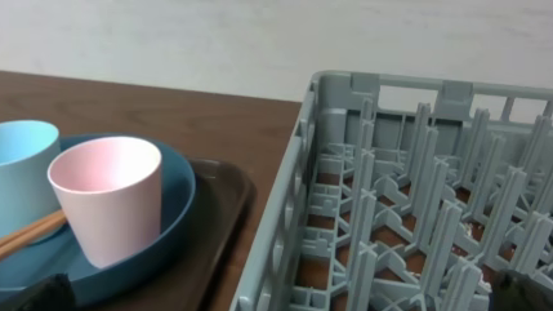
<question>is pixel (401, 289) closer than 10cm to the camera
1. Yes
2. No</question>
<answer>2. No</answer>
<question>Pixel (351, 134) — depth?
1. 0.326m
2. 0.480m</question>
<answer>2. 0.480m</answer>
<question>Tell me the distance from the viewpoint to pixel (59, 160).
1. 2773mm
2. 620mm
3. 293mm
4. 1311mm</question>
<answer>3. 293mm</answer>
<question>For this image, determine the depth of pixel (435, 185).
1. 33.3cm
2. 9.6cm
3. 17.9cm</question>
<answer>1. 33.3cm</answer>
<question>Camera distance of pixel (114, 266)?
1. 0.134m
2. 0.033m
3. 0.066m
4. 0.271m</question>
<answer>4. 0.271m</answer>
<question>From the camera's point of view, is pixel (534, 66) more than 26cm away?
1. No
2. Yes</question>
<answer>2. Yes</answer>
